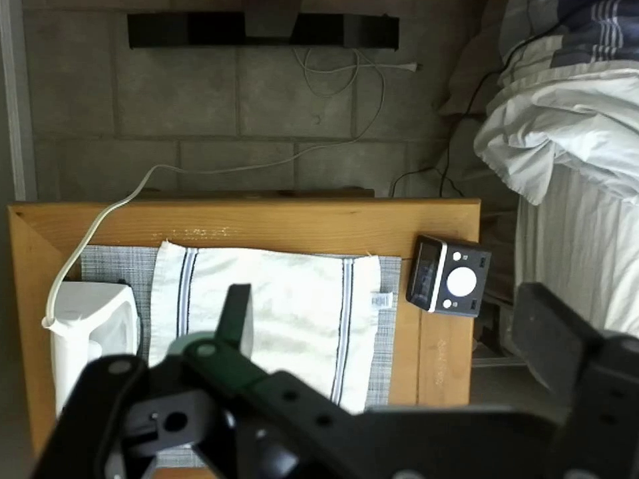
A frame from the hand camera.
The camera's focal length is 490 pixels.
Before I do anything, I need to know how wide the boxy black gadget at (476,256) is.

0.100 m or so.

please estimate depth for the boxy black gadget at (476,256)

Maybe 0.643 m.

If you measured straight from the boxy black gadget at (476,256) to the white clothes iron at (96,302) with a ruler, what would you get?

About 0.489 m.

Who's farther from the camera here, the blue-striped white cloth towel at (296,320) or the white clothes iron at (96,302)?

The blue-striped white cloth towel is the farther one.

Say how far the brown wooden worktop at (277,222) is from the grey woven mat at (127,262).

About 0.212 m.

